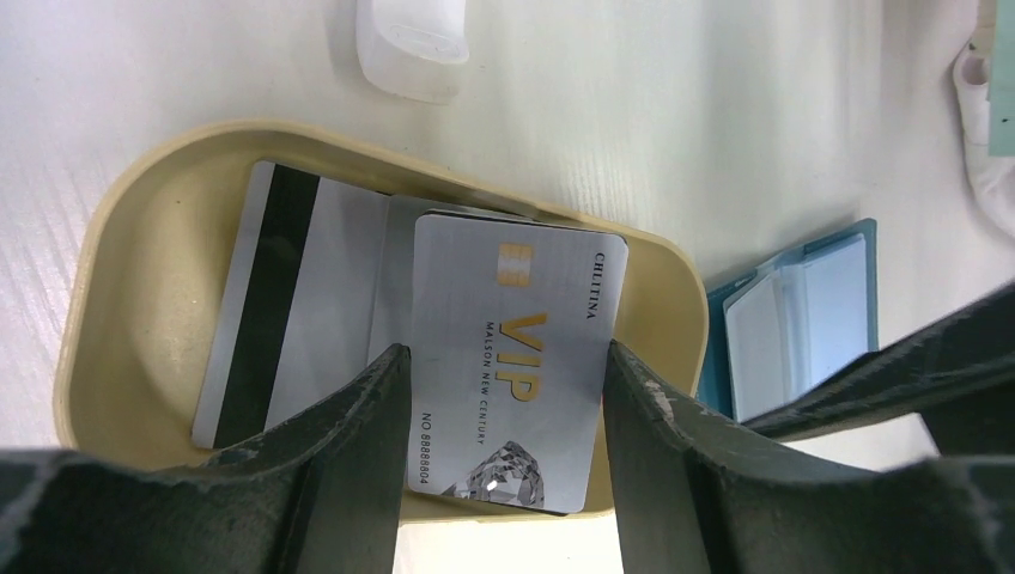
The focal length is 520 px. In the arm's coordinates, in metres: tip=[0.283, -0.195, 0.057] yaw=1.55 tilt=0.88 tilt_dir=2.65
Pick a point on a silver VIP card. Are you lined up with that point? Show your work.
Silver VIP card: at (515, 347)
Spot straight below the gripper: (509, 353)
Offset right in the image: about -0.003 m
Offset up in the image: about 0.004 m
Image right, in the arm's axes = (cos(yaw), sin(yaw)) = (cos(1.55), sin(1.55)) = (0.021, 1.000)
Image up, in the arm's axes = (-sin(yaw), cos(yaw)) = (-1.000, 0.021)
Move = offset right * image right + offset up * image up = -0.003 * (0.021, 1.000) + 0.004 * (-1.000, 0.021) = (-0.004, -0.003) m
Target = tip + move = (0.283, -0.195) + (-0.004, -0.003) = (0.279, -0.198) m
Distance to move = sqrt((-0.004)^2 + (-0.003)^2) = 0.005 m
Lined up (within 0.02 m)? 0.005 < 0.02, so yes
